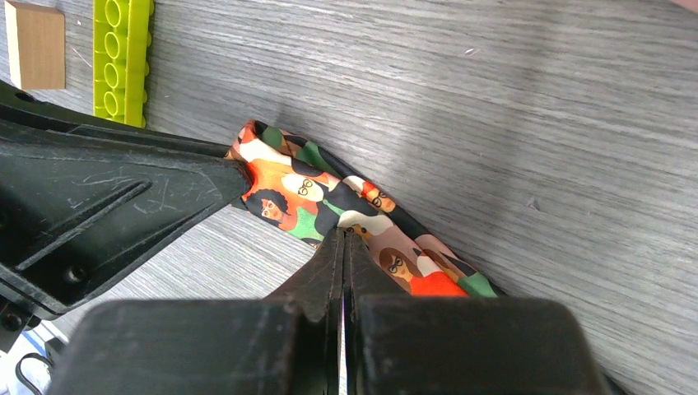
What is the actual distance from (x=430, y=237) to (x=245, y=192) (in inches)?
2.99

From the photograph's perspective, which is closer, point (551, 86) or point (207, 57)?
point (551, 86)

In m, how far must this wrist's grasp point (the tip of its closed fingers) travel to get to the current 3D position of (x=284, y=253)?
0.04

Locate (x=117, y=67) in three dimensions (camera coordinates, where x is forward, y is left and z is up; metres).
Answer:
(0.188, 0.125, 0.070)

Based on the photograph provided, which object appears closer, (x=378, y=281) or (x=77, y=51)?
(x=378, y=281)

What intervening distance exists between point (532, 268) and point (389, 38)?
0.311 feet

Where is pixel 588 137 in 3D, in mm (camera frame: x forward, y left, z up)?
(105, -70, 18)

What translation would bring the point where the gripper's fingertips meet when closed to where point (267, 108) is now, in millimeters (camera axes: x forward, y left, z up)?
(12, 35, 58)

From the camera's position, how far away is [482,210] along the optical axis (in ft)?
0.41

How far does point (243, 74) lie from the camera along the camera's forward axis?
0.16 metres

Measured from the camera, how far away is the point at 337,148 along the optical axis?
0.15 m

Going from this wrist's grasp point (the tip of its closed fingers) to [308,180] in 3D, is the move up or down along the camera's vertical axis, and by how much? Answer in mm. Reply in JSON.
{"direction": "up", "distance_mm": 24}

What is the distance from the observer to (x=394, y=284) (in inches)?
3.60

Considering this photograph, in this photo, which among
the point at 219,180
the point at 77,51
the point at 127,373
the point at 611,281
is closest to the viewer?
the point at 127,373

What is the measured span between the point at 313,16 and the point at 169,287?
0.669 ft

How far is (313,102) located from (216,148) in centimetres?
4.5

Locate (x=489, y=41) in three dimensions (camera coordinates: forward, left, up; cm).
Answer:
(11.1, -4.3, 4.9)

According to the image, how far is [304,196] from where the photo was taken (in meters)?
0.14

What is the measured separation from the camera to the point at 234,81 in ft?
0.55

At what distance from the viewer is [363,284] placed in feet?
0.29

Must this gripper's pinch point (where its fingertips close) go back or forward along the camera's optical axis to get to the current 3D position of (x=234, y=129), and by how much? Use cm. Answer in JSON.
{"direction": "forward", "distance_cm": 2.6}

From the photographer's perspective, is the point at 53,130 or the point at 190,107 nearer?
the point at 53,130

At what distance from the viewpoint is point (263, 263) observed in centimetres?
19.1

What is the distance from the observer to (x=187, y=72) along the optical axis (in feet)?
0.59

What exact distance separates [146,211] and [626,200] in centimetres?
16.1

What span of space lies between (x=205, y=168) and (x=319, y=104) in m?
0.05

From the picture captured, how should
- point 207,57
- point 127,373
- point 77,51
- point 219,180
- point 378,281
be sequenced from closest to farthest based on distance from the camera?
1. point 127,373
2. point 378,281
3. point 219,180
4. point 207,57
5. point 77,51
